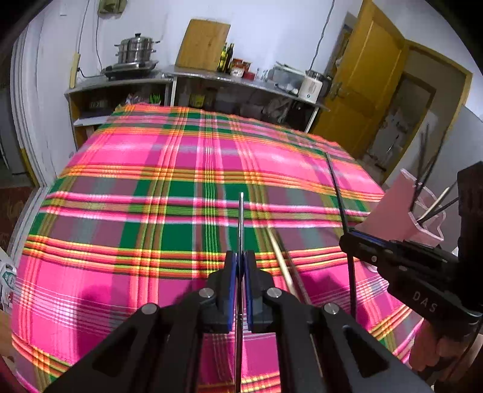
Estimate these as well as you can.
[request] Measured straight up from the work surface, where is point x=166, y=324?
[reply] 9.3 cm
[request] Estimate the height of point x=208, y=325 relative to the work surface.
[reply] 9.3 cm
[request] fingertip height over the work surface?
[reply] 6.0 cm
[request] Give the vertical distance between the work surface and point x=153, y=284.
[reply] 0.0 cm
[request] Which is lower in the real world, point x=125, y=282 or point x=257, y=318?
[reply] point x=125, y=282
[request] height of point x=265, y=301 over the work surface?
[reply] 9.9 cm
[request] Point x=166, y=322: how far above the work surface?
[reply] 9.2 cm
